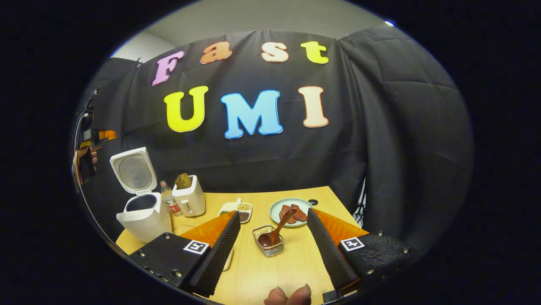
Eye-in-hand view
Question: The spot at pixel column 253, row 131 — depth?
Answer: 76.7 cm

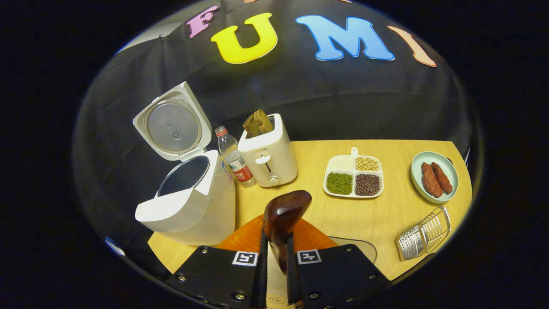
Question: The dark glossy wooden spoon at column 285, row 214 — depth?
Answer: 8.0 cm

